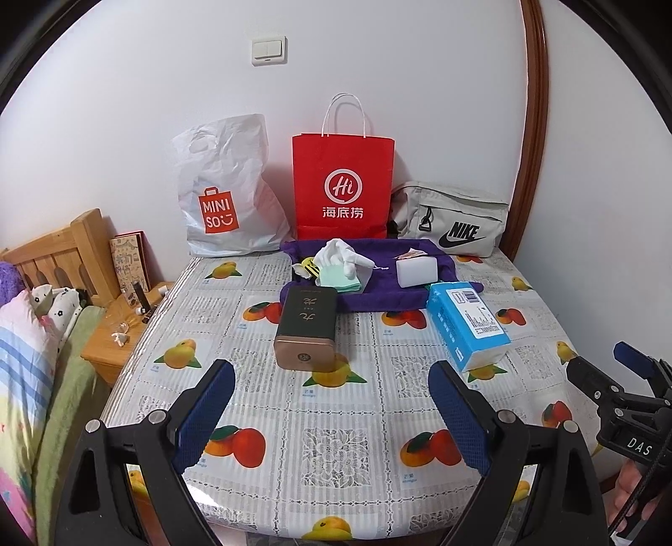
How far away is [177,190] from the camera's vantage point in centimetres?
49.7

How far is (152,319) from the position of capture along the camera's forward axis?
41.4 centimetres

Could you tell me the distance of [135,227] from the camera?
0.677m

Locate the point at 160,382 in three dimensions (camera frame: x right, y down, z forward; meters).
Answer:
(-0.259, 0.137, 0.309)

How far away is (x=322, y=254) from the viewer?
47.2cm

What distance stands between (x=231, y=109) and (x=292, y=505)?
2.621 ft

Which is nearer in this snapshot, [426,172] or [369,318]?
[369,318]

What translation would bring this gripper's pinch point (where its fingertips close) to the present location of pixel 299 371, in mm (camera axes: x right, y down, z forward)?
(-46, 79, 226)

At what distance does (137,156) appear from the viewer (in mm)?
539

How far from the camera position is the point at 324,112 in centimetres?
54.2

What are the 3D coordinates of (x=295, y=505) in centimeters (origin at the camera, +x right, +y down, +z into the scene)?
(-4.0, 23.2, 20.6)

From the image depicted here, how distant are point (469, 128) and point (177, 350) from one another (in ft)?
2.914

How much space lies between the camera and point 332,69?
1.536 feet

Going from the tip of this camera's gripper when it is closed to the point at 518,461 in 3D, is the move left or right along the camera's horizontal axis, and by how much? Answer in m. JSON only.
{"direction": "right", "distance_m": 0.054}

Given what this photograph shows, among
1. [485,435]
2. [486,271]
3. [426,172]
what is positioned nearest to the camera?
[485,435]

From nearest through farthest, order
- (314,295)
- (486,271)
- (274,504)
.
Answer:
(274,504) < (314,295) < (486,271)

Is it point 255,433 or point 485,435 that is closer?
point 485,435

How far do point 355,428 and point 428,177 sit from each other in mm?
669

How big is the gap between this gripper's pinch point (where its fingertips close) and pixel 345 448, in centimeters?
20.5

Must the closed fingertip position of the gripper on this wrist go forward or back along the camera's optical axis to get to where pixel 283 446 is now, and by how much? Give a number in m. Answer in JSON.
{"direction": "forward", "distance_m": 0.134}

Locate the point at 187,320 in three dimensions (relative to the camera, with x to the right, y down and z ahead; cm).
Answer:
(-26.3, 5.2, 41.8)

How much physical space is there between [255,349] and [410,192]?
500 millimetres

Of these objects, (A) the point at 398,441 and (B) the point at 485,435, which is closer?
(B) the point at 485,435

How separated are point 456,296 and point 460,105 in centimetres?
56.6

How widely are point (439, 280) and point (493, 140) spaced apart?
516 mm

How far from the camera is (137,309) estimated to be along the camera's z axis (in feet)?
2.118

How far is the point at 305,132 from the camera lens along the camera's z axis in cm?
57.2
